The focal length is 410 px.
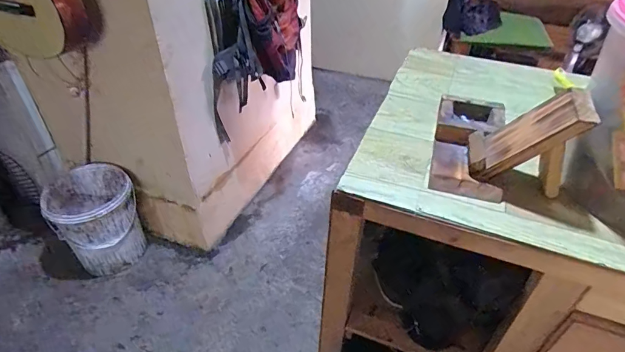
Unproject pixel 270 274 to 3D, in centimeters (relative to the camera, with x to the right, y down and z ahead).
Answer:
(-17.4, 41.3, 170.5)

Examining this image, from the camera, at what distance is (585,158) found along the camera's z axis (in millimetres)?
581

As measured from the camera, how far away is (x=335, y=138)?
245.3cm

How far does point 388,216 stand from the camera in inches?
22.06

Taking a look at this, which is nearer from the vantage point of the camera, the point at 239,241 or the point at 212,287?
the point at 212,287

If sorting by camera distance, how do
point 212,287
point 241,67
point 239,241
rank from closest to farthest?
point 241,67, point 212,287, point 239,241

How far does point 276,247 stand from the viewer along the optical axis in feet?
5.935

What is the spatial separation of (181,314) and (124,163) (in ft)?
2.565

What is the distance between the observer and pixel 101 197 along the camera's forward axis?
1.744 m

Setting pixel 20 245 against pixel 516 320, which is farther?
pixel 20 245

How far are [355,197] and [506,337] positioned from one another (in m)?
0.321

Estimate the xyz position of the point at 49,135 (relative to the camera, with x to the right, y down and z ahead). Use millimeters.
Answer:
(-1174, -183, 1816)

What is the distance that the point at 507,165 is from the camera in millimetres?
537

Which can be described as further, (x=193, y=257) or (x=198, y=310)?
(x=193, y=257)

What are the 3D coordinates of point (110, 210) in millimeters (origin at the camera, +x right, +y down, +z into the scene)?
(-776, 132, 1565)

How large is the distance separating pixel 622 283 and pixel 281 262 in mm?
1390

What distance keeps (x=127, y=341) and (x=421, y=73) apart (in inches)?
54.87

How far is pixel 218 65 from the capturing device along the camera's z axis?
1422mm

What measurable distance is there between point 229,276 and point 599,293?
4.618 feet

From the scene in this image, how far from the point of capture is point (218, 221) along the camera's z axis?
1841 millimetres

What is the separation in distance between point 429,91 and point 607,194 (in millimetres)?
357

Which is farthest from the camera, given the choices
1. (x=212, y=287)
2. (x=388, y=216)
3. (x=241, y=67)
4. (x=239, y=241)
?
(x=239, y=241)

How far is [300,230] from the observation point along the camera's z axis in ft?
6.193
